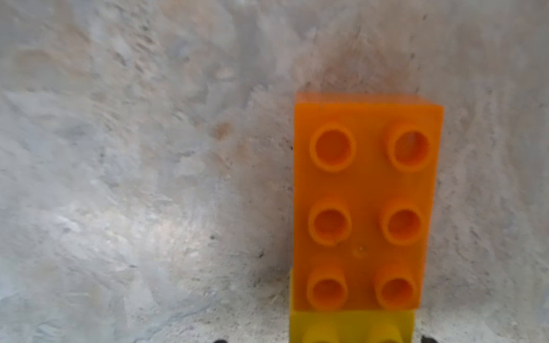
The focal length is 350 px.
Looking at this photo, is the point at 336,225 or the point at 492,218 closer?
the point at 336,225

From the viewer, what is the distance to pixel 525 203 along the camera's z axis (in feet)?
0.314

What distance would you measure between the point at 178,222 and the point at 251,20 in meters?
0.056

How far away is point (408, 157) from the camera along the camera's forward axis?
7.3 centimetres

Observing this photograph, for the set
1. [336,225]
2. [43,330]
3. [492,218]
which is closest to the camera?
[336,225]

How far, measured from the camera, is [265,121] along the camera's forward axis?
9.4cm

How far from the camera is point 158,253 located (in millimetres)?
109

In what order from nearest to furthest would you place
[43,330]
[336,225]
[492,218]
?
[336,225] < [492,218] < [43,330]

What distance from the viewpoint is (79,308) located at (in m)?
0.117

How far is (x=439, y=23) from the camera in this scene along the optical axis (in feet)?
0.273

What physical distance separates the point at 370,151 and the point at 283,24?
38mm

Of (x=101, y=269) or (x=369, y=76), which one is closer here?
(x=369, y=76)

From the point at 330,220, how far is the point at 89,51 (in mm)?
71

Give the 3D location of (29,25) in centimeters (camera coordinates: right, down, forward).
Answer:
(-5.8, -3.3, 9.2)

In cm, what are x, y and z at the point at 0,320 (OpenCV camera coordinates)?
(-8.1, 4.1, 12.0)

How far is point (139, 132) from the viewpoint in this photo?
0.321 ft

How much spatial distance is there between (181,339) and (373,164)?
0.083 metres

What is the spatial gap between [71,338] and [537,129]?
15.1 cm

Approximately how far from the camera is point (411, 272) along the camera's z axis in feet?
0.264

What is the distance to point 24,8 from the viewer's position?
91 mm

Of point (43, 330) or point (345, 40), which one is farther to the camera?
point (43, 330)

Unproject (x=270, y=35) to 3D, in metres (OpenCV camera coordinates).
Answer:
(-0.001, -0.032, 0.088)

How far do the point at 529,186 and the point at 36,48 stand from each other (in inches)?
5.38
